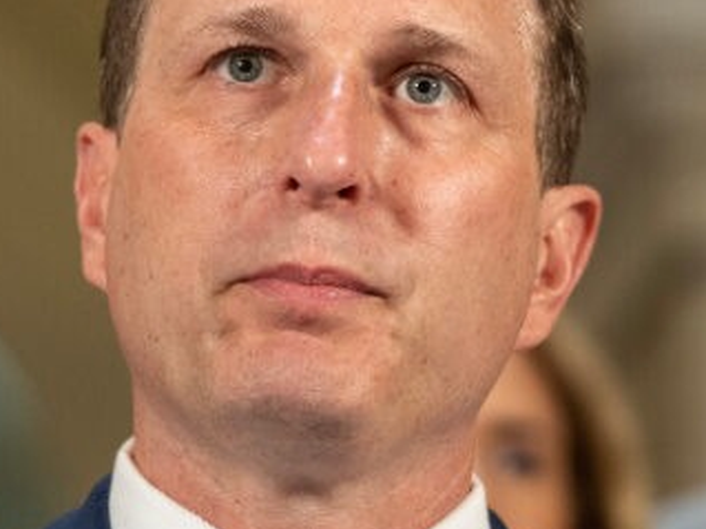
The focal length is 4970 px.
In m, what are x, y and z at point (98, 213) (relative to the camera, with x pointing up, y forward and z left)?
(0.04, 3.89, 0.20)

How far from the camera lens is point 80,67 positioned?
916 cm

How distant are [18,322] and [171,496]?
4930 millimetres

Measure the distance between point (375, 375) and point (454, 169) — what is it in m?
0.22

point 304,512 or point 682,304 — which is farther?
point 682,304

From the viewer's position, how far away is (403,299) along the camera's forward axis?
357 cm

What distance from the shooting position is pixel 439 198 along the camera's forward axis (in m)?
3.63

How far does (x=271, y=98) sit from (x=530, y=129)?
0.27m

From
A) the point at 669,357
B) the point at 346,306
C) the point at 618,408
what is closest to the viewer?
the point at 346,306

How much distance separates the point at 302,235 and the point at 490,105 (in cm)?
30

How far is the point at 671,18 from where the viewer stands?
9.26 metres

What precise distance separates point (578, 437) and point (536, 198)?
2.71 m

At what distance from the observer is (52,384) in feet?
27.9

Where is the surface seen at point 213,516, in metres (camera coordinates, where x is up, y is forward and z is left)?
(-0.19, 3.66, 0.10)

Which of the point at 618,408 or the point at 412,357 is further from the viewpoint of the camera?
the point at 618,408

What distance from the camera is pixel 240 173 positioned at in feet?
11.8

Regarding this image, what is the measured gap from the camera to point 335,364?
349 centimetres

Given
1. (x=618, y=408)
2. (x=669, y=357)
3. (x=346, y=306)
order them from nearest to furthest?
(x=346, y=306), (x=618, y=408), (x=669, y=357)

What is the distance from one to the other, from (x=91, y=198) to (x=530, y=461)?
2465 mm

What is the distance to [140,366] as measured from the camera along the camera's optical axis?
11.9 feet

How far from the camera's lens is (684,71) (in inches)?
363

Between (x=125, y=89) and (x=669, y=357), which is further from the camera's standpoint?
(x=669, y=357)

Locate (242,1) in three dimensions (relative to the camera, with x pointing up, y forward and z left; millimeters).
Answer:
(195, 3674, 82)
